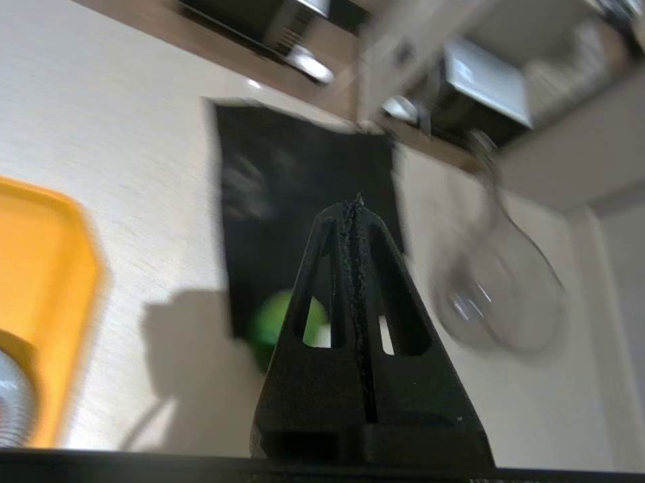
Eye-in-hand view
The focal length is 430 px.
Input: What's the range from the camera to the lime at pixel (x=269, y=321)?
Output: Around 0.368 meters
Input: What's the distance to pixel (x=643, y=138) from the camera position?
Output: Around 0.760 meters
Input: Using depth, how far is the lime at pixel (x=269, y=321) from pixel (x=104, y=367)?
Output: Around 0.139 meters
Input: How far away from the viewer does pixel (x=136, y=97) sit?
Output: Around 0.437 meters
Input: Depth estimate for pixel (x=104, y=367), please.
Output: Around 0.341 meters
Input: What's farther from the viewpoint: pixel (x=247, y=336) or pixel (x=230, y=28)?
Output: Pixel (x=230, y=28)
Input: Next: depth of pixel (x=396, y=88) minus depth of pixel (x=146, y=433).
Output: Around 1.143 meters
